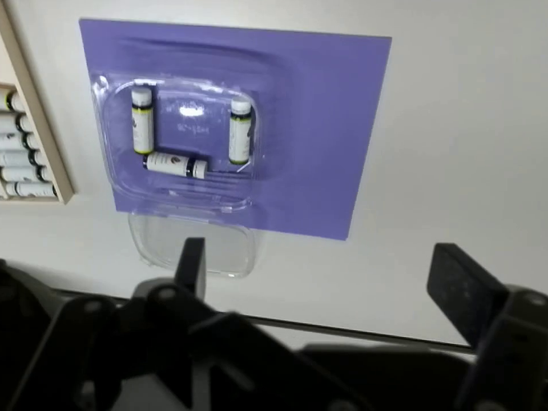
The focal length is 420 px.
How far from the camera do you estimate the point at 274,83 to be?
0.461 meters

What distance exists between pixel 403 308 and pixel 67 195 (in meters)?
0.517

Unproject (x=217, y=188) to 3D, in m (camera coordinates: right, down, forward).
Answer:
(-0.075, -0.022, 0.548)

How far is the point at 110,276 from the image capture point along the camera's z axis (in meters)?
0.673

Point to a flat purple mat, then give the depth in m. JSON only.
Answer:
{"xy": [325, 131], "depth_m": 0.488}

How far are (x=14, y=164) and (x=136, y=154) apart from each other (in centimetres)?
17.2

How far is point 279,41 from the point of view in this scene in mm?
436

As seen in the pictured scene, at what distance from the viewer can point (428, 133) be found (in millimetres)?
480

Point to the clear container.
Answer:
(105, 129)

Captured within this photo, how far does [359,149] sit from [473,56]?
0.470 ft

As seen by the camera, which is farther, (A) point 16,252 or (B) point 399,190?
(A) point 16,252

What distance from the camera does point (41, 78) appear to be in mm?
483

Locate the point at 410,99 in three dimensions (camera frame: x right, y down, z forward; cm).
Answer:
(14.4, -11.4, 46.0)

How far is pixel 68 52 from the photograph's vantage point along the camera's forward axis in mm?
462

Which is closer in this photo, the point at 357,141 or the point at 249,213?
the point at 357,141

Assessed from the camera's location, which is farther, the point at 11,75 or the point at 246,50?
the point at 11,75

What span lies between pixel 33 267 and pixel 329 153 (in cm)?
53.0

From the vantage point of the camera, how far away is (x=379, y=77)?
1.472 ft

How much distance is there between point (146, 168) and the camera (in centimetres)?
51.7

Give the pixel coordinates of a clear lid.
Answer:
(225, 248)
